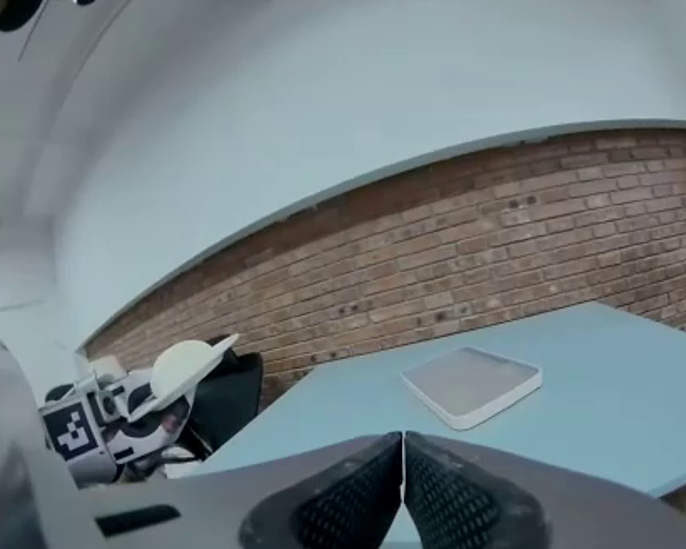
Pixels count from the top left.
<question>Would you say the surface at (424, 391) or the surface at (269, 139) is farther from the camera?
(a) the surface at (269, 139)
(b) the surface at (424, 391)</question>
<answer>a</answer>
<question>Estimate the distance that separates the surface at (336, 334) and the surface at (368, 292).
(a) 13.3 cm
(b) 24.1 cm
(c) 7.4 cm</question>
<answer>b</answer>
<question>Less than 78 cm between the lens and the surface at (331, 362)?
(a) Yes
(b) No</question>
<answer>b</answer>
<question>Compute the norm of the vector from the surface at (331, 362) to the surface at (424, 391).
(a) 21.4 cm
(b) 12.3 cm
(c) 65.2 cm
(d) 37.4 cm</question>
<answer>c</answer>
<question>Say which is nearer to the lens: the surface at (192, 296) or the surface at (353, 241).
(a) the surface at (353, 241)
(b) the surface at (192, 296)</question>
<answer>a</answer>
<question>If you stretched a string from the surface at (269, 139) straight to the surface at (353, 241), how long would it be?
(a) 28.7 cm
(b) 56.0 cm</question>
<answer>b</answer>
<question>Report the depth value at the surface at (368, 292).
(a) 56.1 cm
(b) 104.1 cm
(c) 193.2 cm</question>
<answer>b</answer>
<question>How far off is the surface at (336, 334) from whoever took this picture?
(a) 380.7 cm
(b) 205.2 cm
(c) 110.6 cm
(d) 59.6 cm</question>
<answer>c</answer>
